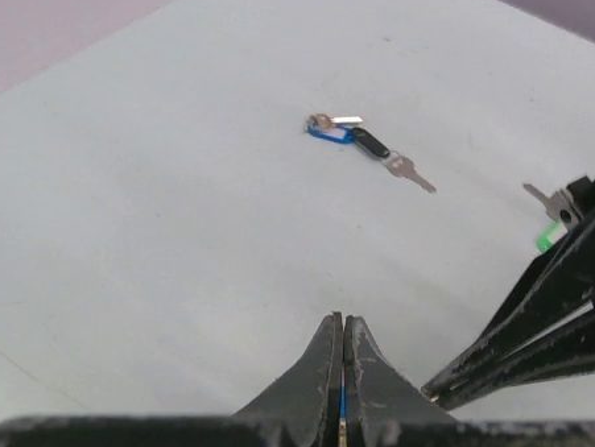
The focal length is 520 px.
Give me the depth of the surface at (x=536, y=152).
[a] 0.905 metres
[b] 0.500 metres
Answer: b
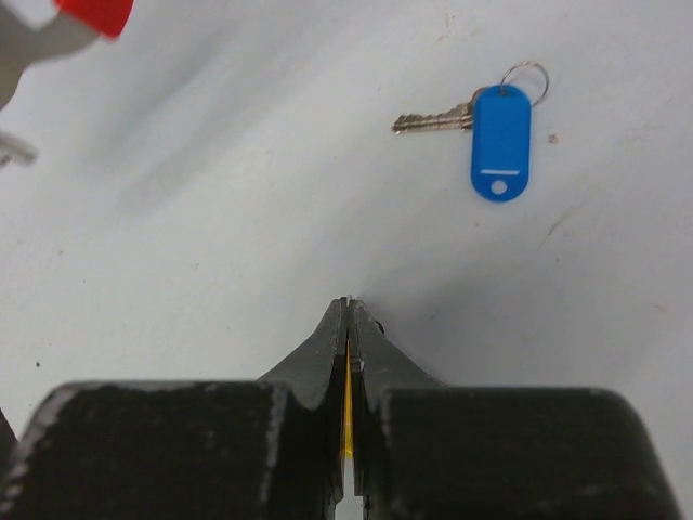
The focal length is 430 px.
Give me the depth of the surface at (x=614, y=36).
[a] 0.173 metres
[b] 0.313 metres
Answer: a
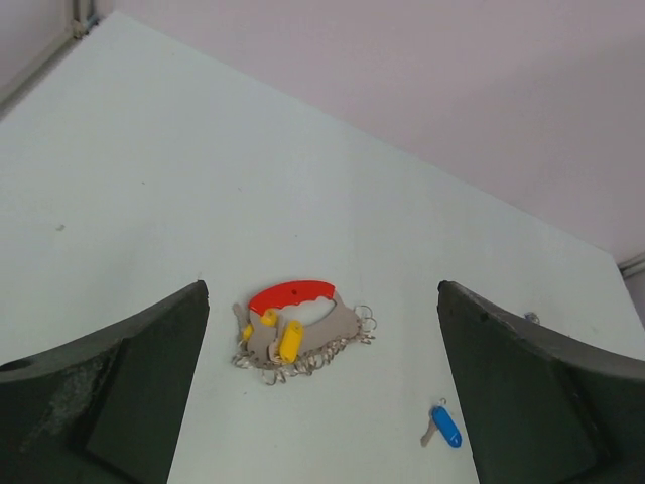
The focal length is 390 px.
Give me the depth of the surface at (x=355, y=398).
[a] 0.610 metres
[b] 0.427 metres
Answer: b
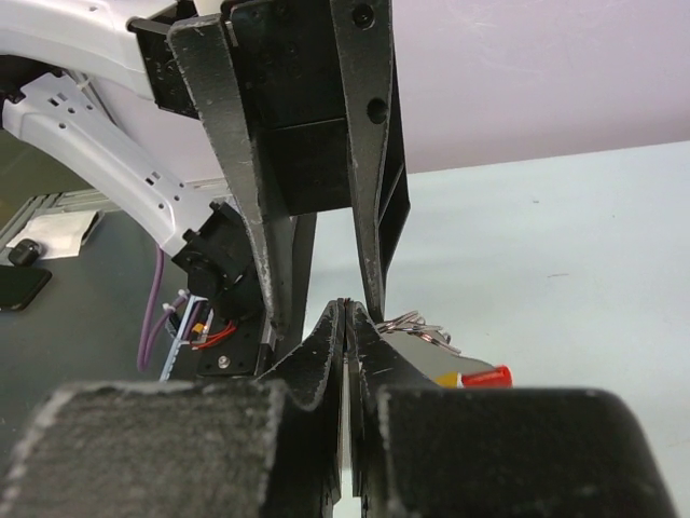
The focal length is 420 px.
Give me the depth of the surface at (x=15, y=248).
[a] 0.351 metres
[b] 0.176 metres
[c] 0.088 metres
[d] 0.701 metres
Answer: d
